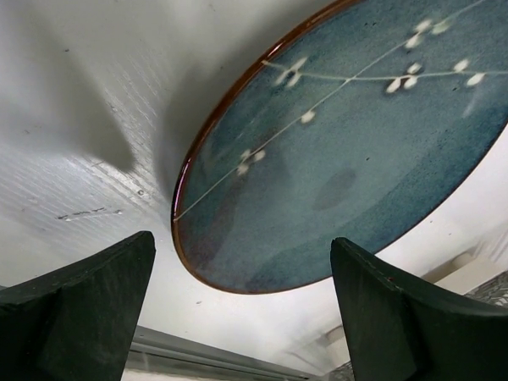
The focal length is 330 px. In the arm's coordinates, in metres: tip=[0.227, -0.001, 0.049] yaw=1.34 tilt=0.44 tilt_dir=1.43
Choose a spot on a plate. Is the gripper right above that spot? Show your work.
Plate: at (369, 112)
Spot straight below the gripper: (219, 201)
Error right in the image ≈ 0.088 m
Error up in the image ≈ 0.025 m
Image right, in the arm's axes = (cos(yaw), sin(yaw)) = (cos(1.34), sin(1.34)) = (0.229, 0.973)
Image up, in the arm's axes = (-sin(yaw), cos(yaw)) = (-0.973, 0.229)
Move = error right × image right + error up × image up = 0.088 × (0.229, 0.973) + 0.025 × (-0.973, 0.229) = (-0.004, 0.091) m
Goal = tip + move = (0.227, -0.001) + (-0.004, 0.091) = (0.223, 0.090) m
Distance to move = √((-0.004)² + 0.091²) = 0.091 m
Lined up (within 0.02 m)? 0.091 ≥ 0.02, so no
